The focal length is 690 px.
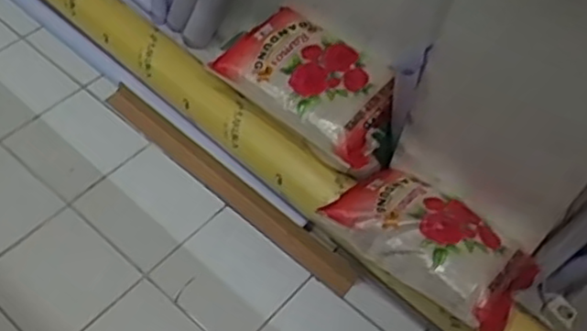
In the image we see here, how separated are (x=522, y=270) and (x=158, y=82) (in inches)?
43.94

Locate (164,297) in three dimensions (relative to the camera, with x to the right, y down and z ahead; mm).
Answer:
(-324, 330, 1718)

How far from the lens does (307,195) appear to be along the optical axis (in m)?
1.832

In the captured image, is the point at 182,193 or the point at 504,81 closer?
the point at 504,81

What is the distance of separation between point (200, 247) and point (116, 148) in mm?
413

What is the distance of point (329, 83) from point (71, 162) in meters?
0.769

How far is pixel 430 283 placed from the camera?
5.169ft

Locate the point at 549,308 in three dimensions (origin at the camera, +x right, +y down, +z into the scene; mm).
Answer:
(657, 366, 1826)

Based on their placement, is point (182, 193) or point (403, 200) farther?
point (182, 193)

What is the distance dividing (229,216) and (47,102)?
0.690 metres

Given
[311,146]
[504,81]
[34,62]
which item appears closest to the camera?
[504,81]

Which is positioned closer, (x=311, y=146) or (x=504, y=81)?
(x=504, y=81)

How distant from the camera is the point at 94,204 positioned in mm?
1852

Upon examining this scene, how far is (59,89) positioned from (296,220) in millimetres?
852

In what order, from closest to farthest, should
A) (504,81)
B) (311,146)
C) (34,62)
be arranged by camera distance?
(504,81), (311,146), (34,62)

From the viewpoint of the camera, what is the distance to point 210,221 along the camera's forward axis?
1.855 meters

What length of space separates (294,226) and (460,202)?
0.434 metres

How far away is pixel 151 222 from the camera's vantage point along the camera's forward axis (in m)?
1.840

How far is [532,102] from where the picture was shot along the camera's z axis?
1665 mm

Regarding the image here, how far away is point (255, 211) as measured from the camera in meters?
1.879

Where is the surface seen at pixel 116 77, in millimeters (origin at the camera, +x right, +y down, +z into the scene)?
(-541, -269, 2074)

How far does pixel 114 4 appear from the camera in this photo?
210.3cm

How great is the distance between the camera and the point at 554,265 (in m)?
1.685
